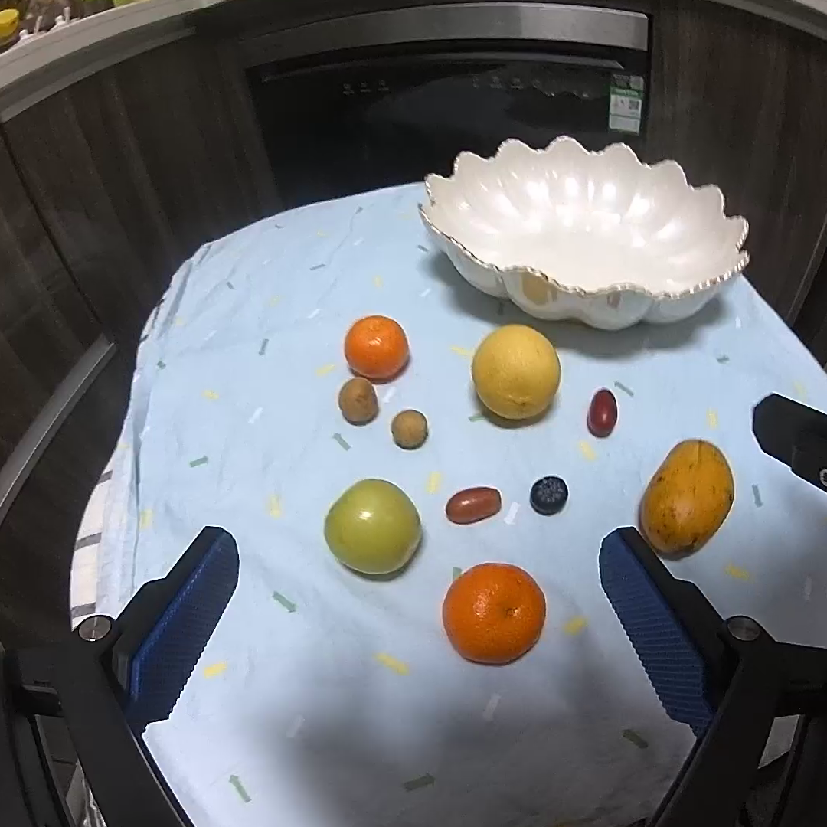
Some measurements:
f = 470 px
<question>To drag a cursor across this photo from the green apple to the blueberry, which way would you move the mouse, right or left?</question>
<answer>Right</answer>
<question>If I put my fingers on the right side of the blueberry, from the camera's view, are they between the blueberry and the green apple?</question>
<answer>No</answer>
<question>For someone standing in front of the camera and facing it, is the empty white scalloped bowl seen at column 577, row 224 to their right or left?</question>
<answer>Left</answer>
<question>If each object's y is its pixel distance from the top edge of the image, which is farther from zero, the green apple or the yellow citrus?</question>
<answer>The green apple</answer>
